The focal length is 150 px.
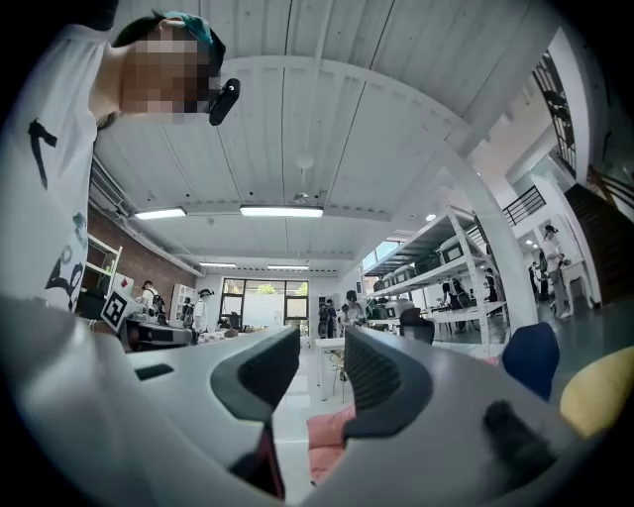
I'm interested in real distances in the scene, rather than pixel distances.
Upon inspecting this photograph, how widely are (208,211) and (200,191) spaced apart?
363 mm

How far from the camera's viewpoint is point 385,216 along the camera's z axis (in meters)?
2.746

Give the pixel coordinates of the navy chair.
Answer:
(530, 359)

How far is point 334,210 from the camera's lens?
258.0cm

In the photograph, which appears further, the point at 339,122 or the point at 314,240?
the point at 314,240

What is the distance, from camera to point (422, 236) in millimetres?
1443

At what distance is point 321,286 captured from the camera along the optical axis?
5798 mm

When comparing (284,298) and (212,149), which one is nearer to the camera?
(212,149)

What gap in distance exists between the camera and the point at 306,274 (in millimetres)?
5876

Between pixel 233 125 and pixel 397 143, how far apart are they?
6.327 ft

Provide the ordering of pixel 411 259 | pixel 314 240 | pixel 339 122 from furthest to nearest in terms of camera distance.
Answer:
pixel 314 240
pixel 411 259
pixel 339 122

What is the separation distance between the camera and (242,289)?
17.322 ft

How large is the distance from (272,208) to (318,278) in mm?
4242

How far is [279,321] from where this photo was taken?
5.152 meters

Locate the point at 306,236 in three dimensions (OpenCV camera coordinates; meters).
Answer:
(-0.338, -0.422, 3.534)

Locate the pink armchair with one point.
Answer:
(332, 437)

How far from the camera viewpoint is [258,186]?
6.809ft

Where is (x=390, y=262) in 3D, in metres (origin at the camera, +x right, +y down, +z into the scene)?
(1.099, 0.142, 2.225)

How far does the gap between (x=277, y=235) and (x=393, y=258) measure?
253.1cm
